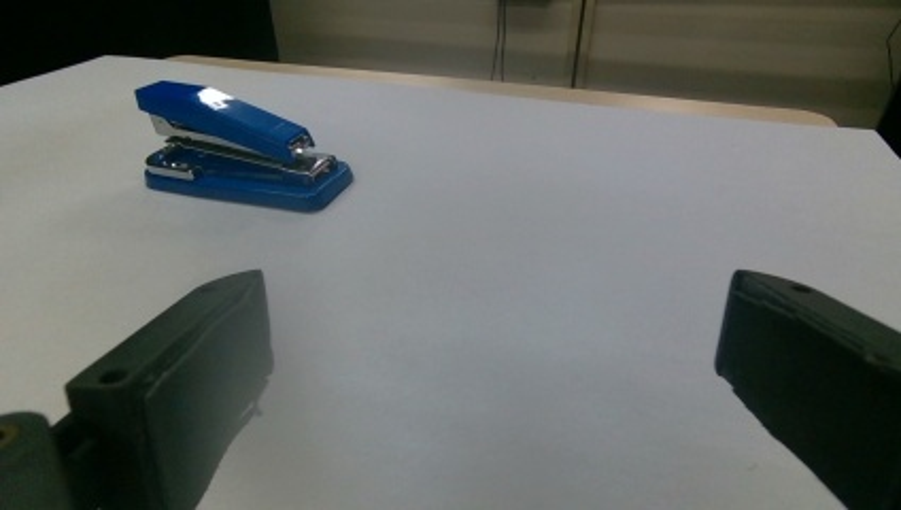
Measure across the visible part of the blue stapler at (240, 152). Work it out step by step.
Actual size ≈ 5.9 cm
Opposite edges: (234, 201), (248, 104)
Size in the image = √((248 - 234)² + (201 - 104)²) = 98 px
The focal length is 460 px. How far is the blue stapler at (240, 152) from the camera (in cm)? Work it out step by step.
Depth = focal length × actual size / size in the image = 460 × 5.9 / 98 = 27.7 cm
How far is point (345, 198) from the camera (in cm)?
28.1
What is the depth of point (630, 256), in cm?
22.7
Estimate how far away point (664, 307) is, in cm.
19.9
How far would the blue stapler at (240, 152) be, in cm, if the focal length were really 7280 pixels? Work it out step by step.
Depth = focal length × actual size / size in the image = 7280 × 5.9 / 98 = 438.3 cm
